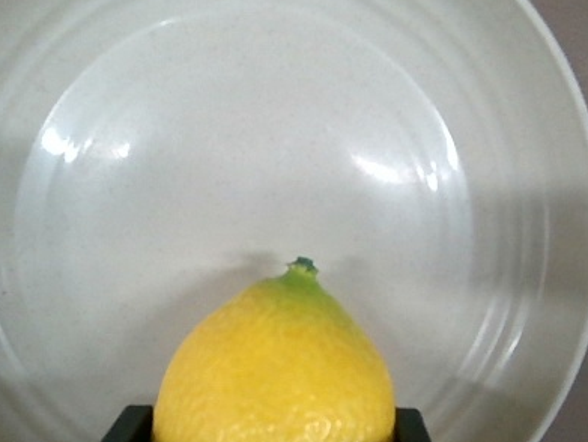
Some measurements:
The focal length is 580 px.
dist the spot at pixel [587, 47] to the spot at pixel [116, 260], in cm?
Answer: 16
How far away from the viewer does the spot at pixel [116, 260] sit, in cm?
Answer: 16
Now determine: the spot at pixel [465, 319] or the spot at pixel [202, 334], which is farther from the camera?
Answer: spot at pixel [465, 319]
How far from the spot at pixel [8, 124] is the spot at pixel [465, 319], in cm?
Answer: 14
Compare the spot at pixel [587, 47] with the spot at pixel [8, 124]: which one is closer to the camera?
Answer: spot at pixel [8, 124]
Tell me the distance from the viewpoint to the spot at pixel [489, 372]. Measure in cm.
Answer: 17
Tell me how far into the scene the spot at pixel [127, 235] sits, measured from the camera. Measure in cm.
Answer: 16
